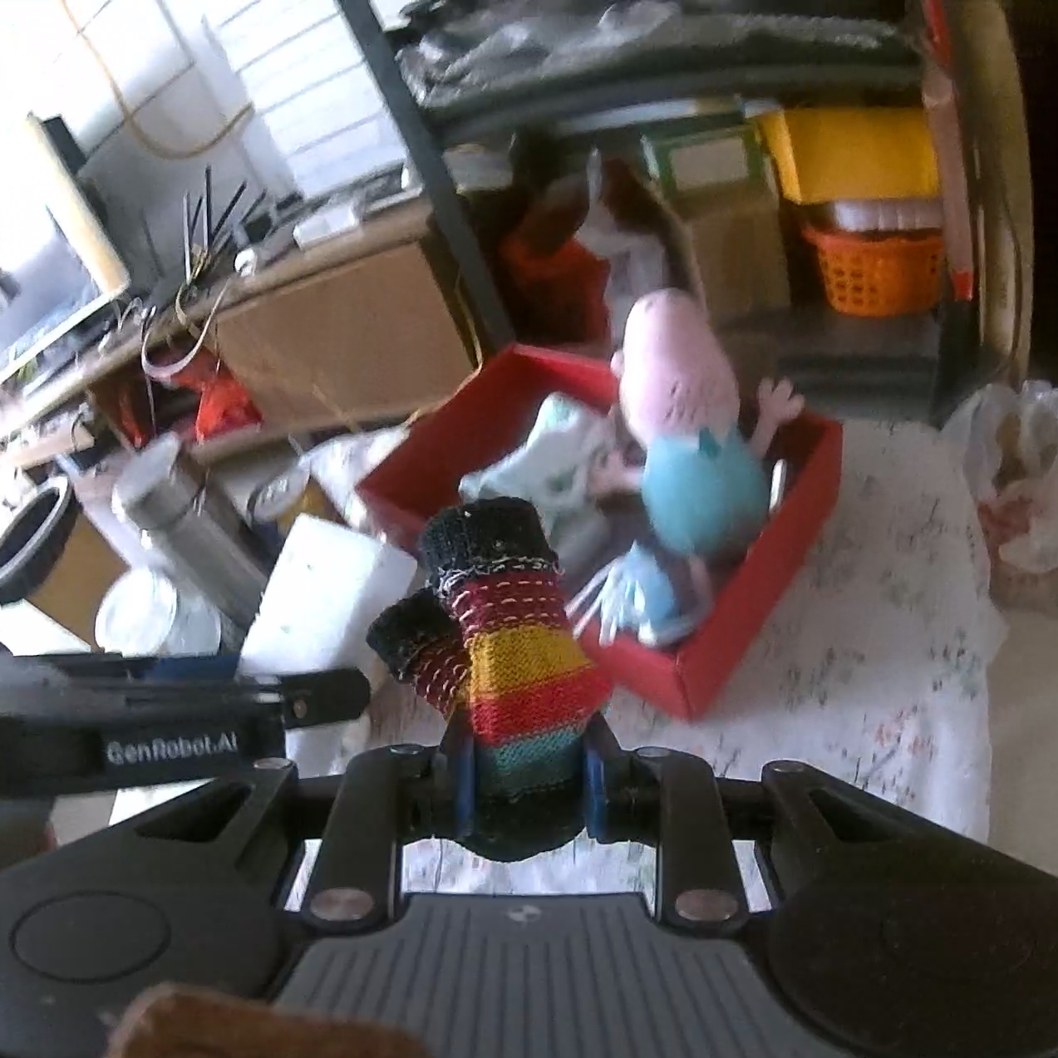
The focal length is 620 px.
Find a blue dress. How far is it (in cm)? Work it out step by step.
Pixel: (706, 489)
Edges: (698, 436), (714, 555)
Apparent size = √((714 − 698)² + (555 − 436)²) = 120 px
Physical size ≈ 6.5 cm
Distance = focal length × physical size / apparent size = 620 × 6.5 / 120 = 33.6 cm
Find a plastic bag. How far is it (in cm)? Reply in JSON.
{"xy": [1042, 489], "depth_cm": 40.1}
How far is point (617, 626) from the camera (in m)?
0.282
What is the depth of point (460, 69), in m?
0.449
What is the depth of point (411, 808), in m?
0.087
